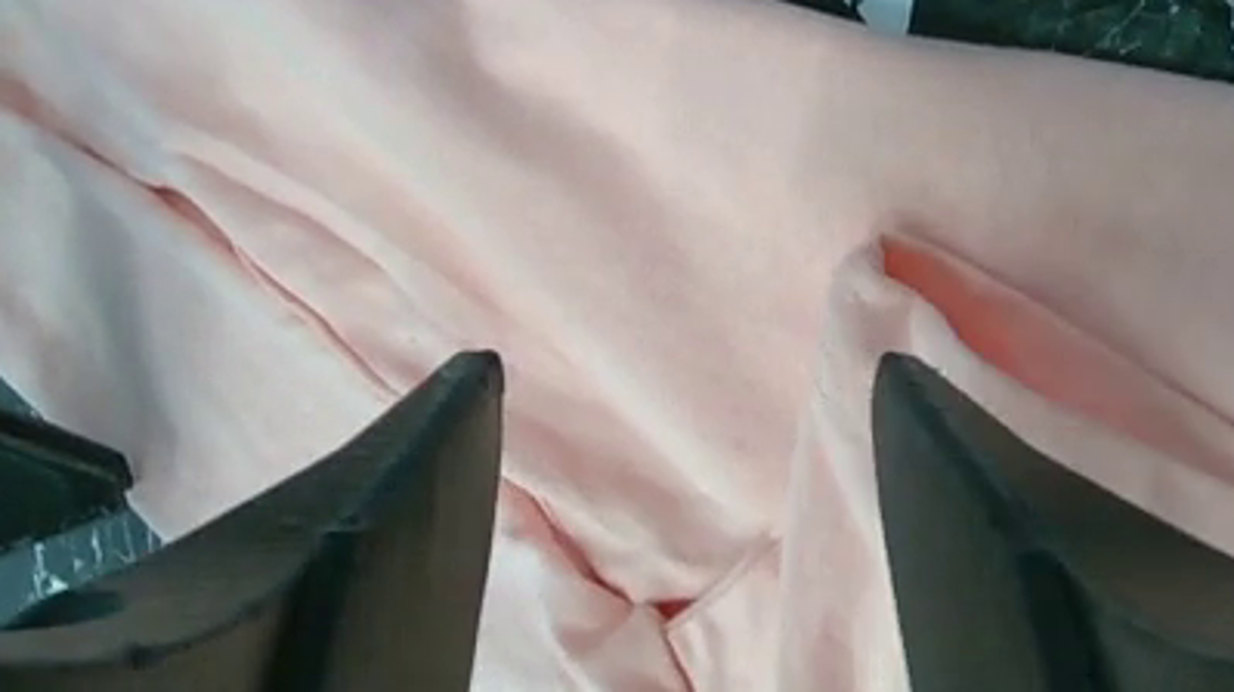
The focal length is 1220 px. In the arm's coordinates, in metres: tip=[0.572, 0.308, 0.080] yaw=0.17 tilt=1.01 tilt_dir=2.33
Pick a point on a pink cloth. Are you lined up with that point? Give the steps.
Pink cloth: pixel (292, 149)
Spot straight below the gripper: (883, 324)
Error right in the picture ≈ -0.181 m
Error up in the picture ≈ 0.023 m
Picture right, in the arm's axes = (cos(yaw), sin(yaw)) = (cos(0.17), sin(0.17)) = (0.986, 0.169)
Picture up, in the arm's axes = (-sin(yaw), cos(yaw)) = (-0.169, 0.986)
Move = error right * picture right + error up * picture up = -0.181 * (0.986, 0.169) + 0.023 * (-0.169, 0.986) = (-0.182, -0.008) m
Target = tip + move = (0.572, 0.308) + (-0.182, -0.008) = (0.390, 0.300) m
Length of the move = sqrt((-0.182)^2 + (-0.008)^2) = 0.182 m
Lined up (within 0.02 m)? 0.182 >= 0.02, so no
